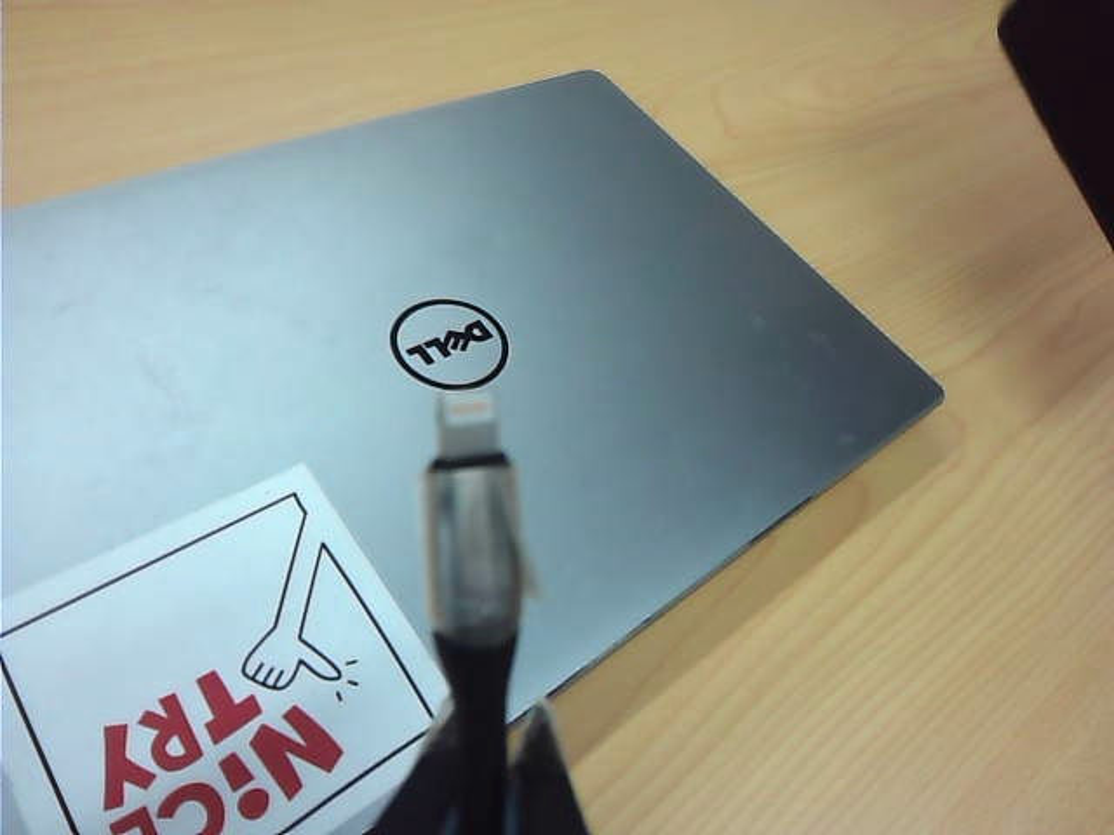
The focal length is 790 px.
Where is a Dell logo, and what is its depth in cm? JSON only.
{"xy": [449, 347], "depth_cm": 26.9}
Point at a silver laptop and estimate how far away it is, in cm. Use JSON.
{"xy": [221, 322], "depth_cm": 25.3}
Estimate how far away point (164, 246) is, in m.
0.265
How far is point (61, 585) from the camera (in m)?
0.197
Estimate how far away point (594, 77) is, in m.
0.385
